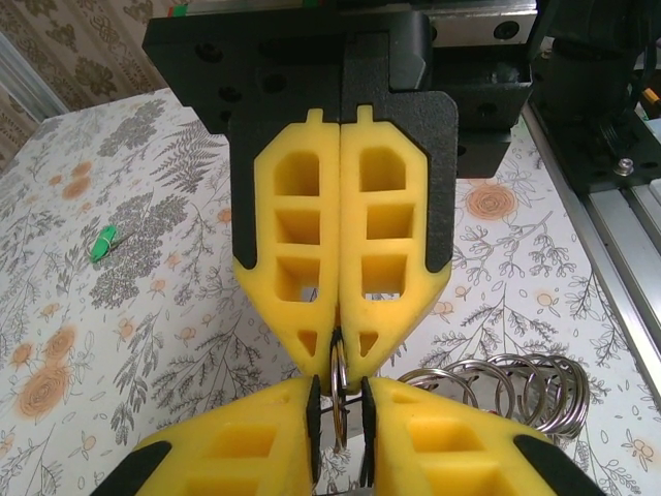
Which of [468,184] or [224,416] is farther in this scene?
[468,184]

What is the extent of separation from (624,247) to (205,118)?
11.44 inches

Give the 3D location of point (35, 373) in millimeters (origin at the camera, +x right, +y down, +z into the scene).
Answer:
(-257, 107, 342)

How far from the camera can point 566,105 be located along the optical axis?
1.119 ft

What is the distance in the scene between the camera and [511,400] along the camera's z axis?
217mm

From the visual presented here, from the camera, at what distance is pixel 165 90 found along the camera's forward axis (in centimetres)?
62.8

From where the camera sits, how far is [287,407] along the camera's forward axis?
0.246ft

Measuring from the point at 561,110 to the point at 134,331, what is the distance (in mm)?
415

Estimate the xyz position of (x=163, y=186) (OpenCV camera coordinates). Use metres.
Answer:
(-0.198, -0.072, 0.465)

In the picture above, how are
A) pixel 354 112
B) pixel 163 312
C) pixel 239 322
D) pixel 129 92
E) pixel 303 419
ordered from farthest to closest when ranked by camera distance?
1. pixel 129 92
2. pixel 163 312
3. pixel 239 322
4. pixel 354 112
5. pixel 303 419

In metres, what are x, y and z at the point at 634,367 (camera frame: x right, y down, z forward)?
(0.175, 0.069, 0.232)

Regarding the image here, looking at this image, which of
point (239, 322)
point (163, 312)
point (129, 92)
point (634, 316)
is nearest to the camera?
point (634, 316)

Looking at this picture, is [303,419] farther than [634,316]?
No

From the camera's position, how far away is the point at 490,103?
0.12 meters

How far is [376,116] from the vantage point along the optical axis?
0.298 ft

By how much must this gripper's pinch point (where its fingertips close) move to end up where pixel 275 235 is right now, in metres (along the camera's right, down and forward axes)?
(-0.016, -0.038, 0.001)

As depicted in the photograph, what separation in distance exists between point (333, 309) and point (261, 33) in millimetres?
69

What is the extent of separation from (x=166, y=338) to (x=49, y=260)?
8.30 inches

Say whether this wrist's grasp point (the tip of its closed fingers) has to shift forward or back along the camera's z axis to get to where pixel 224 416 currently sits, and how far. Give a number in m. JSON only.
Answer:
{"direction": "back", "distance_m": 0.022}

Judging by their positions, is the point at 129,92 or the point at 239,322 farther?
the point at 129,92

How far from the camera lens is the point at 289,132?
94 millimetres

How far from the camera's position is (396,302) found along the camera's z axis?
9.1 centimetres

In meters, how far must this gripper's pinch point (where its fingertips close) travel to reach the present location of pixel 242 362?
0.22

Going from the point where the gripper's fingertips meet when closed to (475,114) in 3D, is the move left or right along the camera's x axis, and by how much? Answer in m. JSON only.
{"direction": "right", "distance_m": 0.041}

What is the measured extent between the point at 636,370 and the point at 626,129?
208 mm

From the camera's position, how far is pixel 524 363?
0.753 feet

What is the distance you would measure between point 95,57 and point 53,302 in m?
0.47
